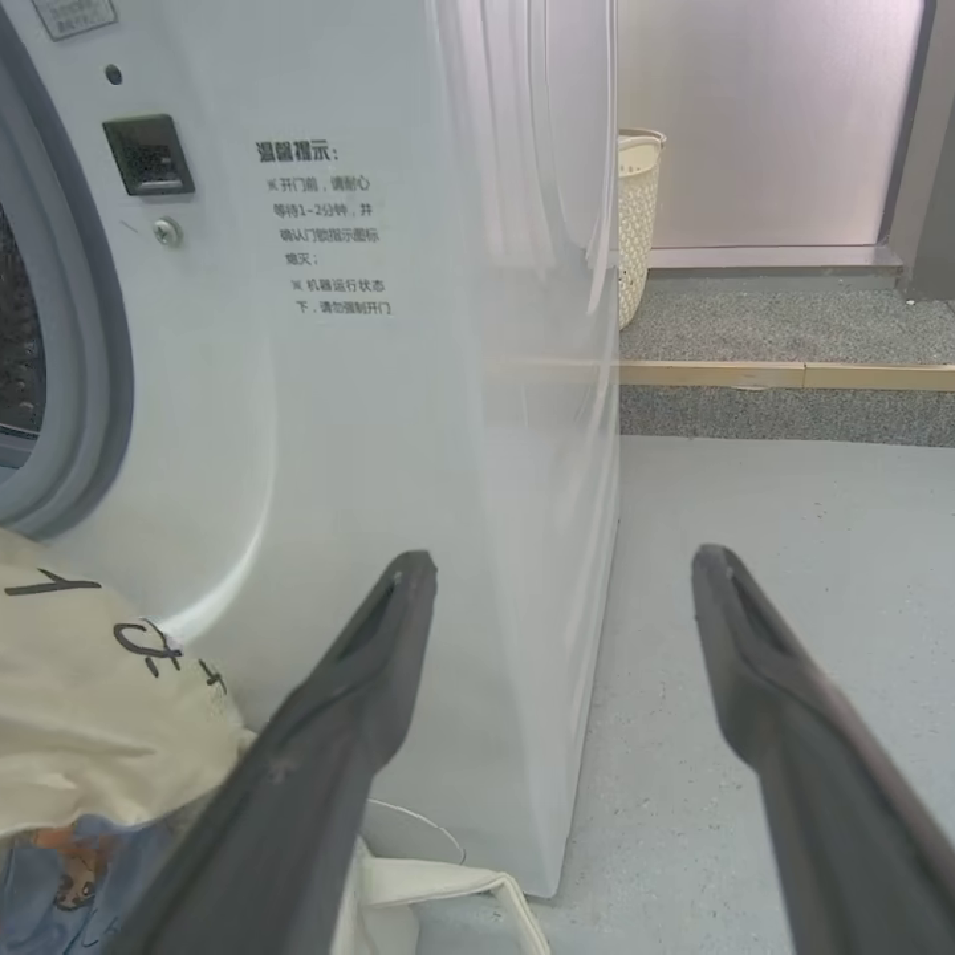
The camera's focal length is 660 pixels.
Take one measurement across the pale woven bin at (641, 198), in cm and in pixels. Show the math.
True span ≈ 22.6 cm
Endpoints: (641, 129), (641, 296)
Apparent span = 296 - 129 = 167 px
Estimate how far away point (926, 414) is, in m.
0.852
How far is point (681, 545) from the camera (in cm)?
74.7
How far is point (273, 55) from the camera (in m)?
0.156
